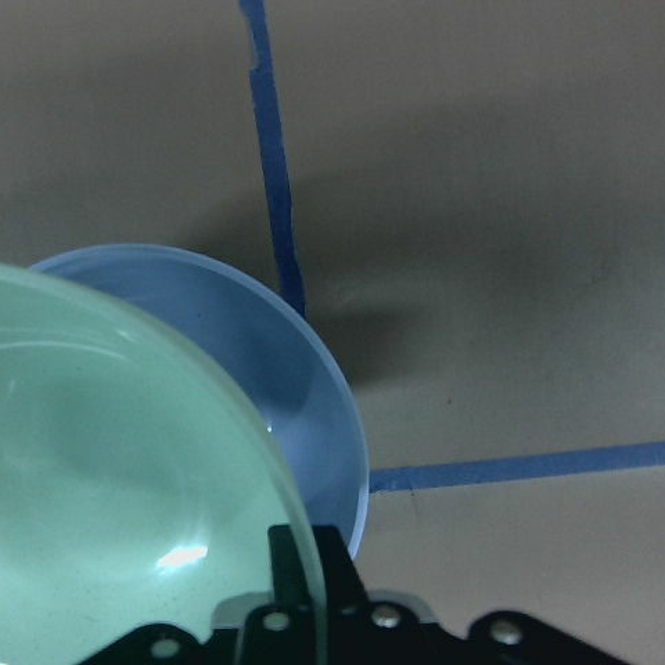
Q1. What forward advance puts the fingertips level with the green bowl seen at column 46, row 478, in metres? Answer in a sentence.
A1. The along-axis distance from the fingertips to the green bowl seen at column 46, row 478 works out to 0.037 m.

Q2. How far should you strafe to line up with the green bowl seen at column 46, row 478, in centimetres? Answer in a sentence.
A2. Seen from the wrist camera, the green bowl seen at column 46, row 478 is offset from the fingertips by 7.7 cm to the left.

